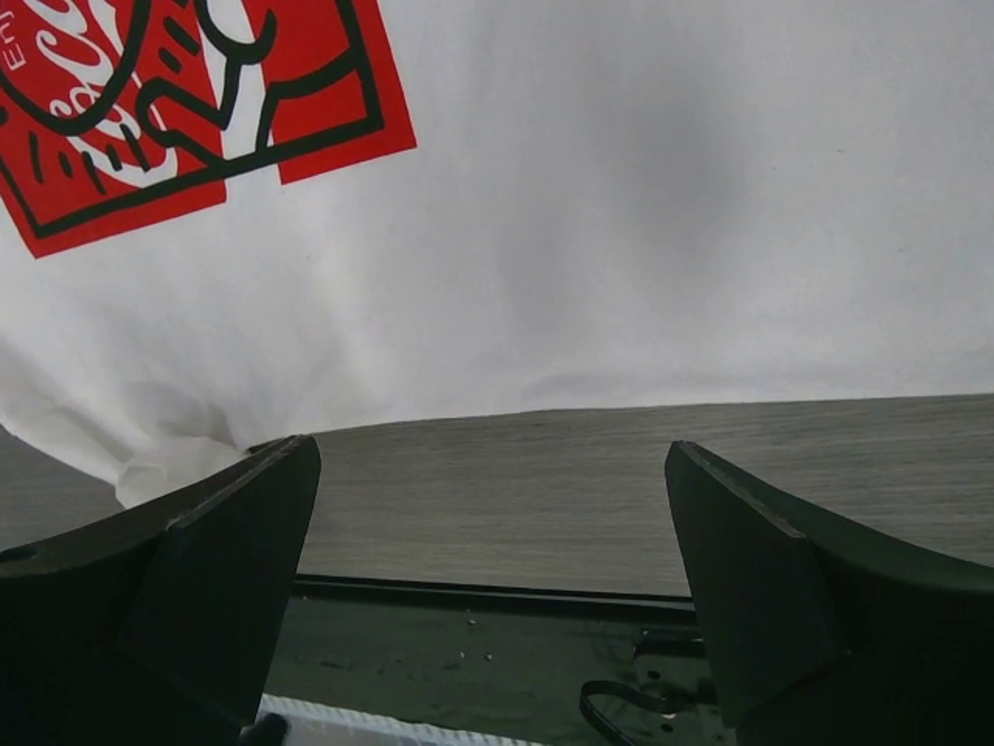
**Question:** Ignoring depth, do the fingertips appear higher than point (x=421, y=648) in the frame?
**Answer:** Yes.

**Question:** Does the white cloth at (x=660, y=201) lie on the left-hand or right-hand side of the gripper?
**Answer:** Right.

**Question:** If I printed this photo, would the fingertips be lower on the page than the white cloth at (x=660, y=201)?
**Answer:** Yes.

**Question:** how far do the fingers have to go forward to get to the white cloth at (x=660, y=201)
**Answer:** 9.7 centimetres.

